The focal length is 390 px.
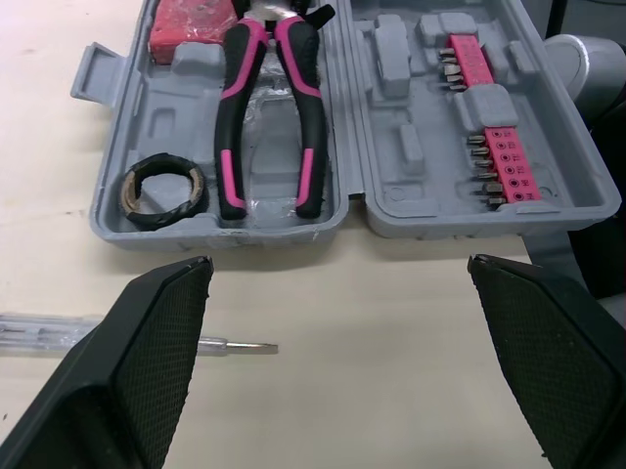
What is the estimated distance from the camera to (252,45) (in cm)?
18.6

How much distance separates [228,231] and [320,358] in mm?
68

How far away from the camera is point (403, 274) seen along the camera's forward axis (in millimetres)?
180

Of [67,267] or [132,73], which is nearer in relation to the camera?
[67,267]

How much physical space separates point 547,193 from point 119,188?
0.704 ft

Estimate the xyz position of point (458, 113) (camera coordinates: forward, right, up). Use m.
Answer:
(0.212, 0.082, 0.068)

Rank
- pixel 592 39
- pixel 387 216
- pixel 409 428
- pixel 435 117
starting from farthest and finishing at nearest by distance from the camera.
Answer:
1. pixel 592 39
2. pixel 435 117
3. pixel 387 216
4. pixel 409 428

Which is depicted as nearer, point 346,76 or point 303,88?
point 303,88

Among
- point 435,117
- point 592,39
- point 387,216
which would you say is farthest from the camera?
point 592,39

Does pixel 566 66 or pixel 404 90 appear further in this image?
pixel 566 66

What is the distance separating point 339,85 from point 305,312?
13.4 centimetres

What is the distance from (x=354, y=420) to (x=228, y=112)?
5.74 inches

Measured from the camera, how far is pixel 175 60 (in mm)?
231

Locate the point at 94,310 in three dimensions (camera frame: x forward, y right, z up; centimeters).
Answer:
(17.9, -10.1, -3.5)

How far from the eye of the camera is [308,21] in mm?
207

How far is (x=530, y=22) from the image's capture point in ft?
0.782

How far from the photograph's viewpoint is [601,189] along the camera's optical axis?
0.176m

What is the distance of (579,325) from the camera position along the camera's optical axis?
2.47 inches

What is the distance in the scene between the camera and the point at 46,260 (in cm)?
19.2

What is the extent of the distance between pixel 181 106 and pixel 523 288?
0.209 meters

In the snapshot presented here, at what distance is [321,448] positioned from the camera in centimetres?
14.9

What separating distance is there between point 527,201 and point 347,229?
8.4 cm

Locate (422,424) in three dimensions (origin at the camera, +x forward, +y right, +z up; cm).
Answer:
(14.8, 4.3, -7.4)
